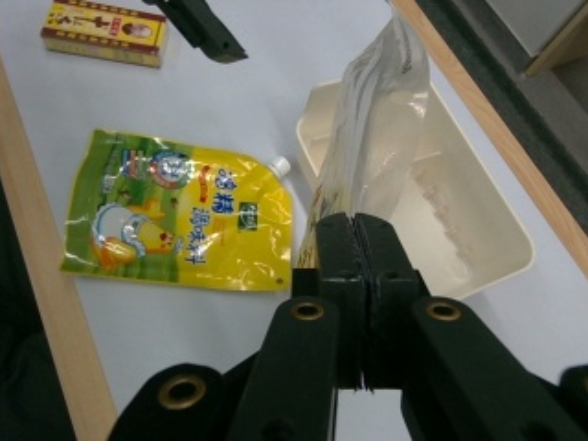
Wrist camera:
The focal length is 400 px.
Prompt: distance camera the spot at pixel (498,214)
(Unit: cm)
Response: Estimated at 36.4 centimeters.

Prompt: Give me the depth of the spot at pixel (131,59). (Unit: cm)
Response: 45.6 centimeters or so.

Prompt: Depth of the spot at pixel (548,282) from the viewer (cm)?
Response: It's about 43.3 centimeters away.

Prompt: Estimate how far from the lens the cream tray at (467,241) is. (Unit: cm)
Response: The depth is 41.3 centimeters.

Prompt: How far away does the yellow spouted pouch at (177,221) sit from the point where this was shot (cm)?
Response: The depth is 38.4 centimeters.

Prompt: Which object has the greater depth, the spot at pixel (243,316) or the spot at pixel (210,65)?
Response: The spot at pixel (210,65), by depth.

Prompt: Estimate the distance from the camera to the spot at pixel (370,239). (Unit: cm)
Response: I'd say 9.5 centimeters.

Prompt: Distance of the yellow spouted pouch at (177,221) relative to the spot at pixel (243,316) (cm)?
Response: Somewhere around 11.0 centimeters.

